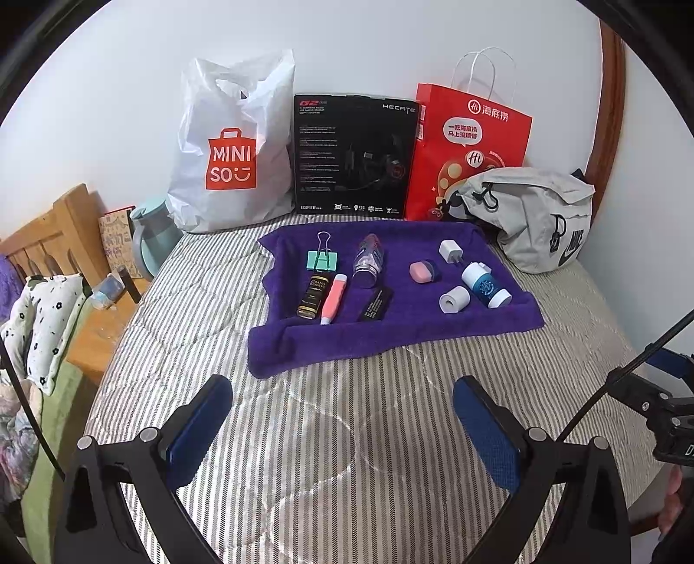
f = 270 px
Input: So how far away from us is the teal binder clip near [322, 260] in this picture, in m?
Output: Somewhere near 0.372 metres.
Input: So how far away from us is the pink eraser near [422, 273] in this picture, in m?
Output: Somewhere near 0.355 metres.
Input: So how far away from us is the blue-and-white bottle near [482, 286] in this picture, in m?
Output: Somewhere near 0.324 metres.
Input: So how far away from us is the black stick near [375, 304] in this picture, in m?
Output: Somewhere near 0.317 metres.
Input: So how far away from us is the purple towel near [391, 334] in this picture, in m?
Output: Somewhere near 0.275 metres.
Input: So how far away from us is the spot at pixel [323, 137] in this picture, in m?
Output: Somewhere near 0.392 metres.
